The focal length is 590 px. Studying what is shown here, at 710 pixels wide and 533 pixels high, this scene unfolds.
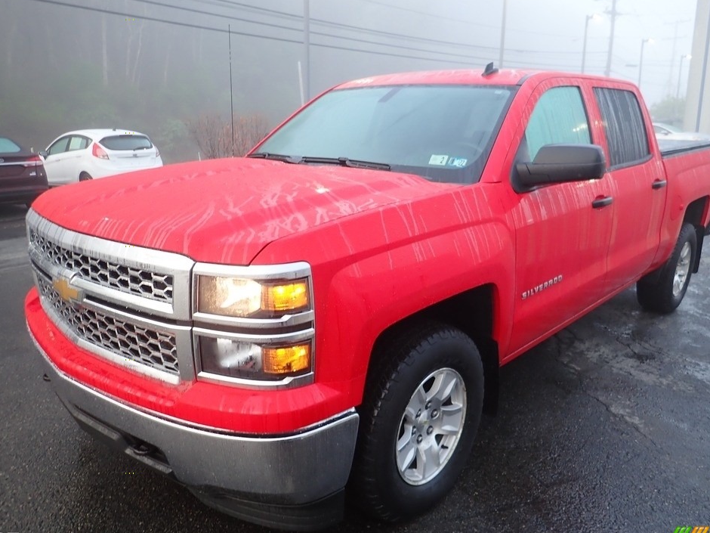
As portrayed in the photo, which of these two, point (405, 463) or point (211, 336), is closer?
point (211, 336)

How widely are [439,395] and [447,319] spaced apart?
0.38 meters

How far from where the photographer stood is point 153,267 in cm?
186

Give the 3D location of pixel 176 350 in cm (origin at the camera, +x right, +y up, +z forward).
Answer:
(-57, -27, 189)

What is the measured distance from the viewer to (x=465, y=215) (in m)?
2.42

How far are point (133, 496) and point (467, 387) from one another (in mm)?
1550

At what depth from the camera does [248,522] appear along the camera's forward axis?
8.00ft

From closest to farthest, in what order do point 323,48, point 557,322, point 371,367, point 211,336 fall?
point 211,336, point 371,367, point 557,322, point 323,48

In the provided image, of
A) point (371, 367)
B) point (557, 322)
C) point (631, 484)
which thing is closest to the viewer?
point (371, 367)

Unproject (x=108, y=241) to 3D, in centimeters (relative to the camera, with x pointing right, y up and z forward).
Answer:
(-84, 8, 201)

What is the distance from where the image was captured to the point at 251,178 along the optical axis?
270cm

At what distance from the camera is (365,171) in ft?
9.10

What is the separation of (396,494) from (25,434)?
207 centimetres

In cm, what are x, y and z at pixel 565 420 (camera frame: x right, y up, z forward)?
(119, -87, 331)

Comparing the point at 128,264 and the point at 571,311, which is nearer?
the point at 128,264

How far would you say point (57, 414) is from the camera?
331cm

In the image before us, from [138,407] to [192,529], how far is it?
76 cm

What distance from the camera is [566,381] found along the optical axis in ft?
12.5

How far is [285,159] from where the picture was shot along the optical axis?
3.29 m

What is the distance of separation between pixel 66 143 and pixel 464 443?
13339mm

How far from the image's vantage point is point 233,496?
1.93 metres

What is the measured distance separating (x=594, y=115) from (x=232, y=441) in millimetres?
2927
